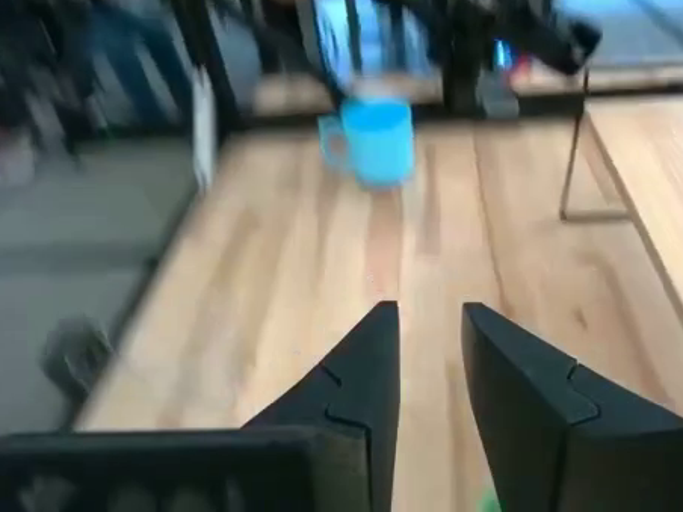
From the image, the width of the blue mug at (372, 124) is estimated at 105 millimetres.
